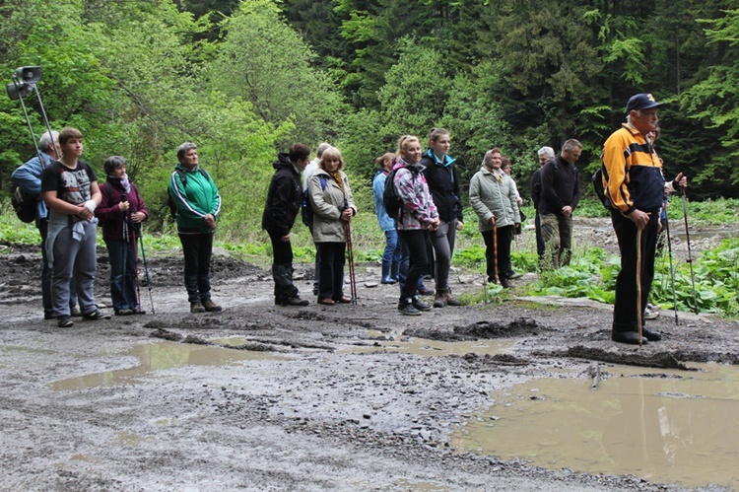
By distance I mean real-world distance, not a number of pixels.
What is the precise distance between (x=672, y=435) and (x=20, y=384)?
4.63 metres

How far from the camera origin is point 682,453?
407 cm

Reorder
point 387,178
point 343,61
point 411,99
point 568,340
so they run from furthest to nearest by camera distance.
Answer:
point 343,61
point 411,99
point 387,178
point 568,340

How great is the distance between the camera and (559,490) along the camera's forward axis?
3.54m

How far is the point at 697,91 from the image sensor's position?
3569cm

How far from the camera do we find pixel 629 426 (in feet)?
14.9

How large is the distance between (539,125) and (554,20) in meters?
5.59

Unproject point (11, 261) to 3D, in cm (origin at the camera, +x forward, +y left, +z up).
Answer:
(1514, 710, -31)

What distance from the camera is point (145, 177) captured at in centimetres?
3133

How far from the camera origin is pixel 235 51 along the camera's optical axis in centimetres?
4256

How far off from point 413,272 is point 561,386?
3.69 m

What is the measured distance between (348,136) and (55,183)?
3864 centimetres

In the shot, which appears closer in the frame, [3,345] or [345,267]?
[3,345]

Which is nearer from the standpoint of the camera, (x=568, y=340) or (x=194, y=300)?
(x=568, y=340)

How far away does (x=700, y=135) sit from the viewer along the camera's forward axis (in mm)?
38281

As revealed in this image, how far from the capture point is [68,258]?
8578mm

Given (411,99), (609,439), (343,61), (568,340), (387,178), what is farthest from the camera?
(343,61)

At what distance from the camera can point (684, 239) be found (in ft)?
80.6

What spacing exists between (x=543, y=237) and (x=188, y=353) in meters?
6.48

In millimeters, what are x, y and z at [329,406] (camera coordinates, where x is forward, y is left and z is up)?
(4938, 258, -1038)

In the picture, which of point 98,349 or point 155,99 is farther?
point 155,99

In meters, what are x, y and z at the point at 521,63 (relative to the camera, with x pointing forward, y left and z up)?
(41.03, -8.18, 9.79)

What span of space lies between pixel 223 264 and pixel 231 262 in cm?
33
